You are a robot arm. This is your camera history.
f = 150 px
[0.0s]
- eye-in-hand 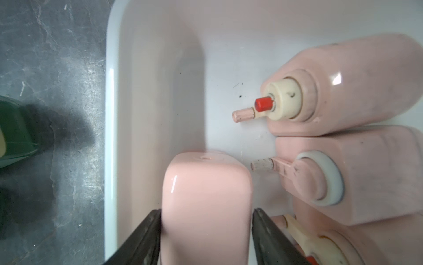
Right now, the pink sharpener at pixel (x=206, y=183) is 28 mm from the gripper tips.
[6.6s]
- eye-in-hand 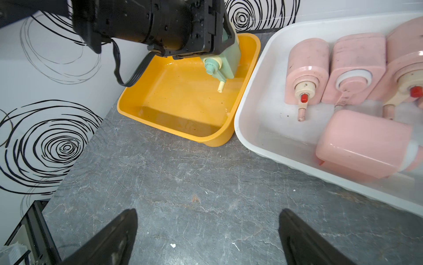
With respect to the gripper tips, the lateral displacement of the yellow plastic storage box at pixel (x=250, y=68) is 78 mm to the right.
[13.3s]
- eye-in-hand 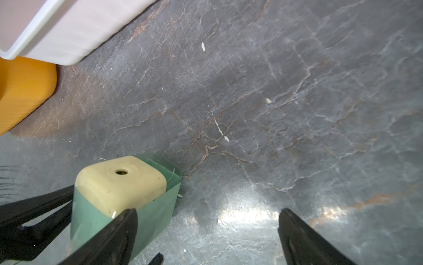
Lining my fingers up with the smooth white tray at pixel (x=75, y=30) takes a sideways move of 149 mm to the left.
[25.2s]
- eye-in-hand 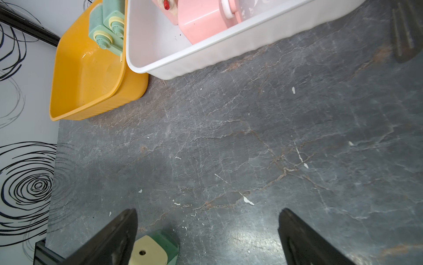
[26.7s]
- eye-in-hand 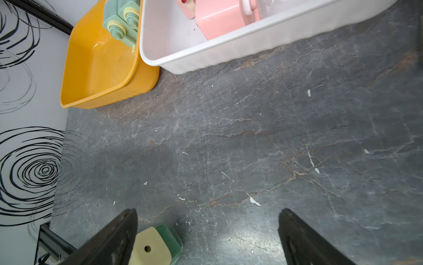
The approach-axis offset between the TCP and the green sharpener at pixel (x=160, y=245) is 62 mm.
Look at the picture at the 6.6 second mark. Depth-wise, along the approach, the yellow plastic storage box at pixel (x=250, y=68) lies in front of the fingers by 229 mm.
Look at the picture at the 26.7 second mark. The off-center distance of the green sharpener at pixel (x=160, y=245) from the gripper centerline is 70 mm to the left.
